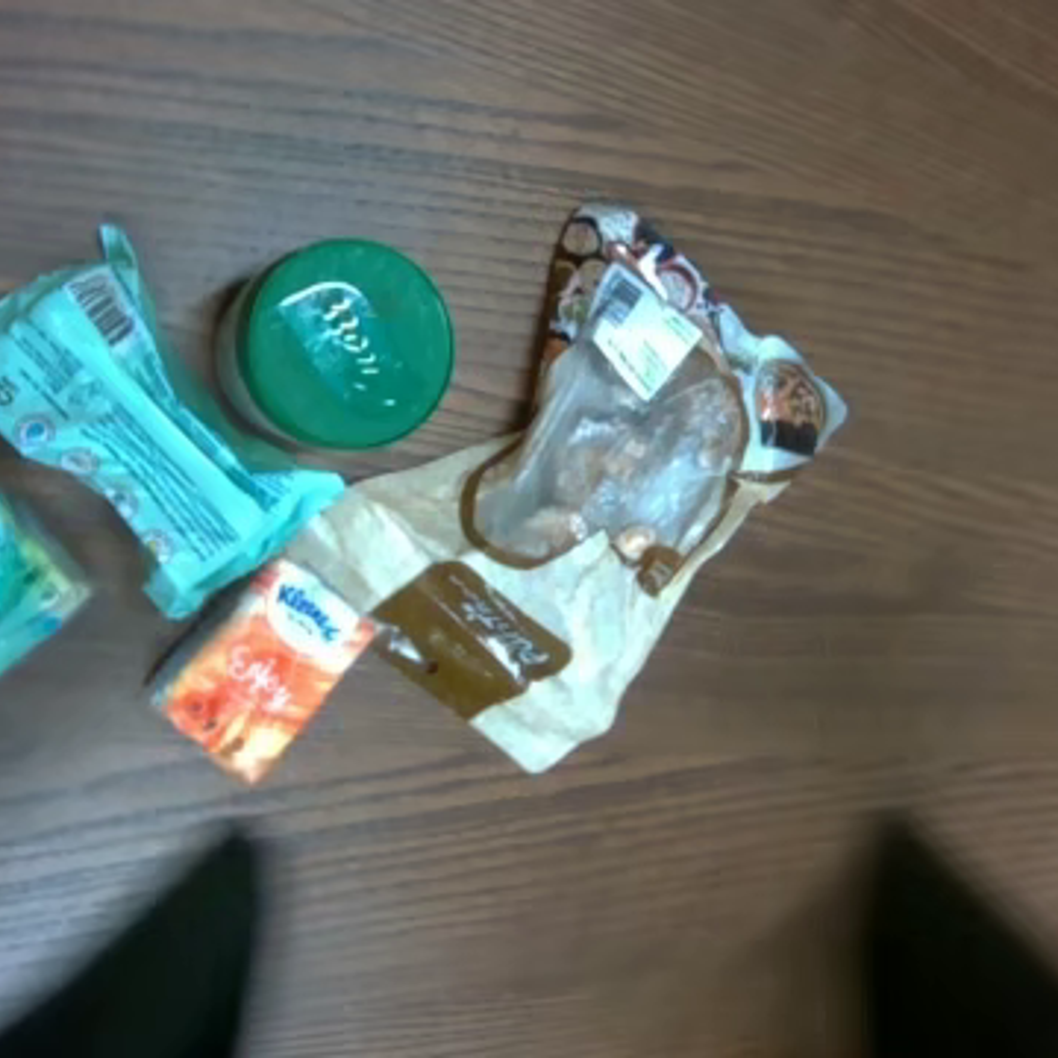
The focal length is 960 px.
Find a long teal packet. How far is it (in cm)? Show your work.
Position in the image: (57, 365)
Opposite edges: (16, 294), (255, 565)
Size in pixels = sqrt((255 - 16)^2 + (565 - 294)^2) = 361 px
Actual size ≈ 12.2 cm
Depth = focal length * actual size / size in pixels = 960 * 12.2 / 361 = 32.4 cm
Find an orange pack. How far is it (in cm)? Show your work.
Position in the image: (248, 680)
Opposite edges: (197, 741), (325, 588)
Size in pixels = sqrt((325 - 197)^2 + (741 - 588)^2) = 199 px
Actual size ≈ 7.3 cm
Depth = focal length * actual size / size in pixels = 960 * 7.3 / 199 = 35.2 cm
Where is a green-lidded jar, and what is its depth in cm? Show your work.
Position in the image: (339, 324)
Opposite edges: (333, 242), (333, 448)
Size in pixels = 448 - 242 = 206 px
Actual size ≈ 6.2 cm
Depth = focal length * actual size / size in pixels = 960 * 6.2 / 206 = 28.9 cm
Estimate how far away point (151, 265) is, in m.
0.345
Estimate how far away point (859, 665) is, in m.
0.511
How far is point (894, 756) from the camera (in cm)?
53.1
